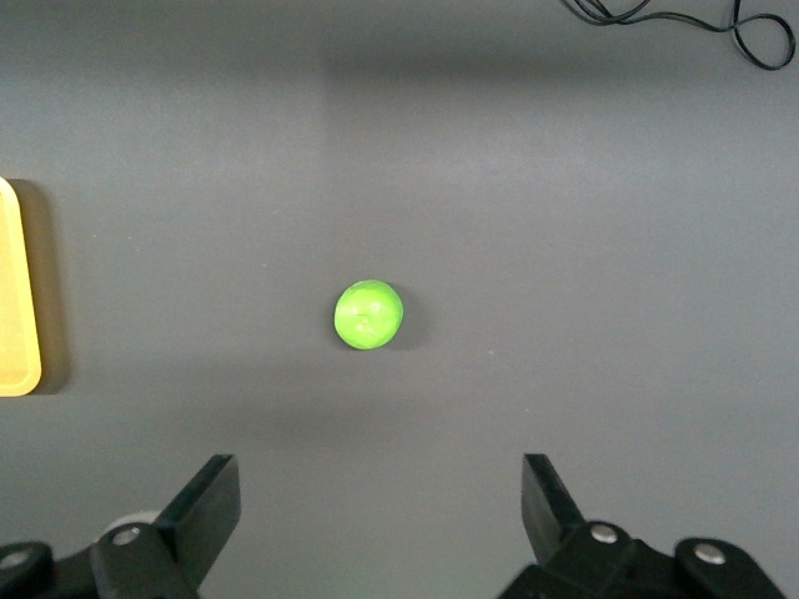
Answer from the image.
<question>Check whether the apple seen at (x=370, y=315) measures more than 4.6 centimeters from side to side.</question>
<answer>Yes</answer>
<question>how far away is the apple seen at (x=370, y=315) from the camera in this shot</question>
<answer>51.5 centimeters</answer>
